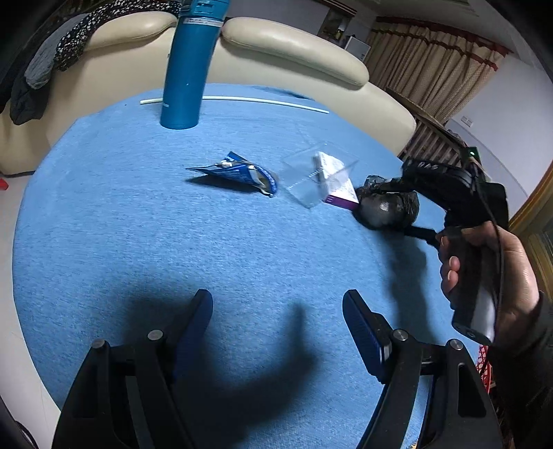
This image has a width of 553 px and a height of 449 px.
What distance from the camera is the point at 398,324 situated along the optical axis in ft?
0.59

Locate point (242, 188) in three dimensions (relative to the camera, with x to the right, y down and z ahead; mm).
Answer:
(-37, -53, 223)

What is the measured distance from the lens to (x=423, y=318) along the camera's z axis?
7.69 inches

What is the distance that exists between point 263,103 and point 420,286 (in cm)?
51.7

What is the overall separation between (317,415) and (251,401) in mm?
49

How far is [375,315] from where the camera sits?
0.267ft

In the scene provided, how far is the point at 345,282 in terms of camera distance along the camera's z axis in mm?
191

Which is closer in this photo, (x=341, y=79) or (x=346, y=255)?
(x=346, y=255)

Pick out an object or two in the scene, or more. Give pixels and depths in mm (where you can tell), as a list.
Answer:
- red basket (484, 363)
- bag (387, 211): 235 mm
- white-purple box (340, 190): 260 mm
- blue snack wrapper (242, 173): 184 mm
- tall blue bottle (190, 66): 196 mm
- white straw (263, 101): 457 mm

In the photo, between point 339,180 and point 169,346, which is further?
point 339,180

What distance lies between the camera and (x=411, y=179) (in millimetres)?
199

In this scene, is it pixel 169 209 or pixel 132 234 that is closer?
pixel 132 234

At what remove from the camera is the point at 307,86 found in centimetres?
58.2

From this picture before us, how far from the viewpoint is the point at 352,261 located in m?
0.21

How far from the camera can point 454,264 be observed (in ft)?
0.46

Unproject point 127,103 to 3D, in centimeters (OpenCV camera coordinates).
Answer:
(-29.3, -26.4, 28.0)

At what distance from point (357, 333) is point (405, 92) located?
3717 mm

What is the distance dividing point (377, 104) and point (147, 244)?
86.8 centimetres
